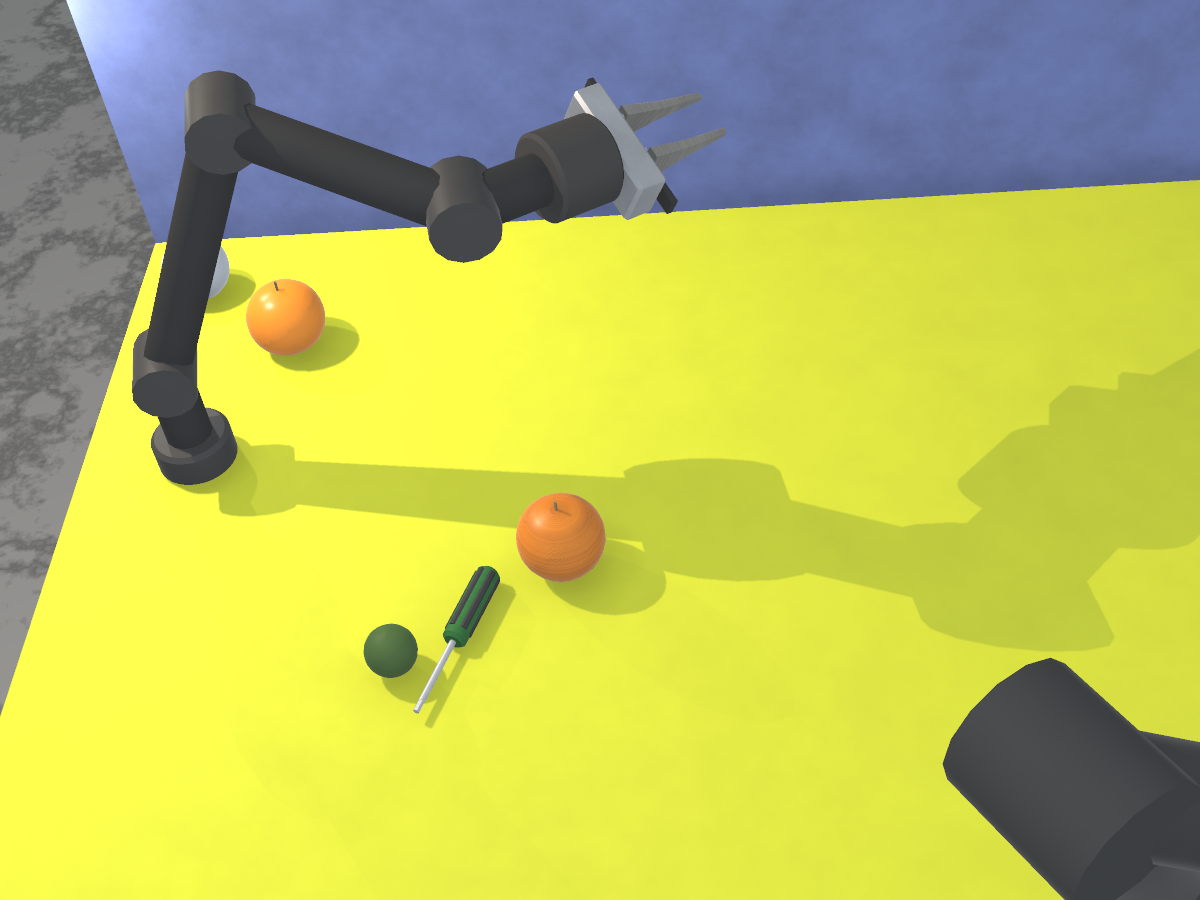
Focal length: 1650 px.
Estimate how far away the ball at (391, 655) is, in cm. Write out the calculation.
Physical span ≈ 4.1 cm
Endpoints: (391, 624), (391, 677)
Span in pixels = 677 − 624 = 53 px
Depth = focal length × physical span / span in pixels = 1650 × 4.1 / 53 = 127.6 cm
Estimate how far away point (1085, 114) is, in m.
1.628
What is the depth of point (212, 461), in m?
1.472
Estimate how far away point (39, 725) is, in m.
1.317
